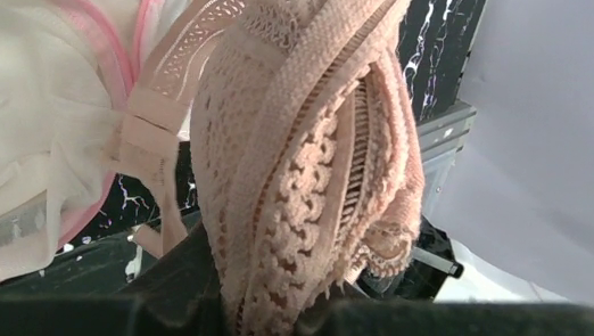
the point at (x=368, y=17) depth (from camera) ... 0.084 metres.
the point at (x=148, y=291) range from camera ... 0.078 metres.
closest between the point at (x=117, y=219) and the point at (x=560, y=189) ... The point at (x=117, y=219).
